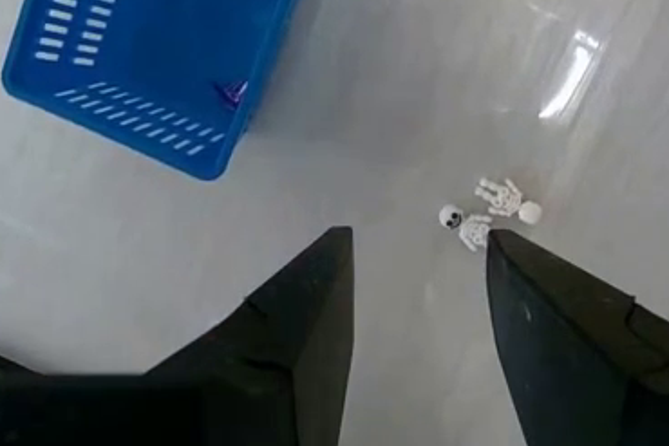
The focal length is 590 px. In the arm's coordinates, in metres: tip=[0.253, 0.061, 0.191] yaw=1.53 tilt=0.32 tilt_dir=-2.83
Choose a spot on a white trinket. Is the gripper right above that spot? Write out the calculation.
White trinket: pixel (501, 203)
Where the gripper would land: (433, 169)
Error right in the picture ≈ 0.034 m
Error up in the picture ≈ -0.017 m
Picture right, in the arm's axes = (cos(yaw), sin(yaw)) = (cos(1.53), sin(1.53)) = (0.041, 0.999)
Picture up, in the arm's axes = (-sin(yaw), cos(yaw)) = (-0.999, 0.041)
Move = error right · picture right + error up · picture up = 0.034 · (0.041, 0.999) + (-0.017) · (-0.999, 0.041) = (0.018, 0.033) m
Target = tip + move = (0.253, 0.061) + (0.018, 0.033) = (0.271, 0.094) m
Distance to move = √(0.018² + 0.033²) = 0.038 m
Lined up (within 0.02 m)? 0.038 ≥ 0.02, so no
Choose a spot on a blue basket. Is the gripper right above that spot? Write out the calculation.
Blue basket: pixel (129, 2)
Where the gripper would land: (433, 169)
Error right in the picture ≈ -0.160 m
Error up in the picture ≈ 0.089 m
Picture right, in the arm's axes = (cos(yaw), sin(yaw)) = (cos(1.53), sin(1.53)) = (0.041, 0.999)
Picture up, in the arm's axes = (-sin(yaw), cos(yaw)) = (-0.999, 0.041)
Move = error right · picture right + error up · picture up = -0.160 · (0.041, 0.999) + 0.089 · (-0.999, 0.041) = (-0.095, -0.156) m
Target = tip + move = (0.253, 0.061) + (-0.095, -0.156) = (0.158, -0.095) m
Distance to move = √((-0.095)² + (-0.156)²) = 0.183 m
Lined up (within 0.02 m)? 0.183 ≥ 0.02, so no
